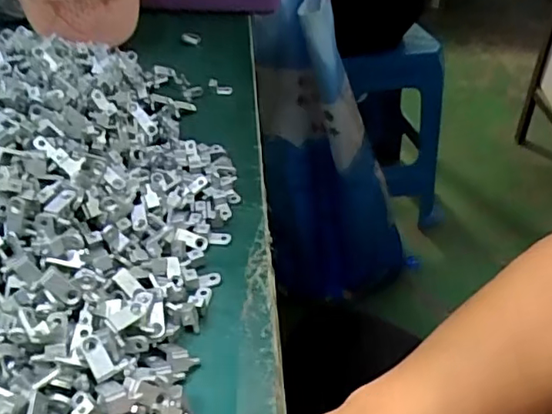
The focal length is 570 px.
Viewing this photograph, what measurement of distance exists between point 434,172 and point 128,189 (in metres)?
1.156

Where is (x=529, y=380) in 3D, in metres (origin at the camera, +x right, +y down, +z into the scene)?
(0.127, 0.087, 0.283)

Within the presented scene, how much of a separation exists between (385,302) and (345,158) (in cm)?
44.3

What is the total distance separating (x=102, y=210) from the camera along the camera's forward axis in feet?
1.228

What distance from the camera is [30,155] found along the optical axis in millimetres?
378

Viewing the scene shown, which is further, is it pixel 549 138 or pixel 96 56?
pixel 549 138

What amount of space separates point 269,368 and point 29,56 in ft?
1.041

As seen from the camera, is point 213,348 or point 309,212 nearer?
point 213,348

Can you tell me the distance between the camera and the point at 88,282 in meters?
0.329

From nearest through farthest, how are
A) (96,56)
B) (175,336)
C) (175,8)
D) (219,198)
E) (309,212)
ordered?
(175,336) < (219,198) < (96,56) < (175,8) < (309,212)

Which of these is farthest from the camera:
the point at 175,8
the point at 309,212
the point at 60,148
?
the point at 309,212

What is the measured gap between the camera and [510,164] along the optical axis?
153.6cm

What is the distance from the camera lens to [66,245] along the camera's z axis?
338 millimetres

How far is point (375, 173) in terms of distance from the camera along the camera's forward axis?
109.6cm

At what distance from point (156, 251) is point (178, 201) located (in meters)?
0.064

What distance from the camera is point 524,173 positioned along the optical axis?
4.973 ft

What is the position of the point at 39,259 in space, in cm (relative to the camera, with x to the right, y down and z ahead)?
(-13.6, 3.0, 34.0)

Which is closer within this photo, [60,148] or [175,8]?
[60,148]

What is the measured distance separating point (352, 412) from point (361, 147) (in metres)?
0.811

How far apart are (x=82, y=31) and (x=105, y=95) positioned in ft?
0.640

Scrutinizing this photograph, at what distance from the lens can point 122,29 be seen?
2.193 feet

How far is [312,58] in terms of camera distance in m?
0.956

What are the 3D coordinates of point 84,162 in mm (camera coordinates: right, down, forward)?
(-129, -30, 396)
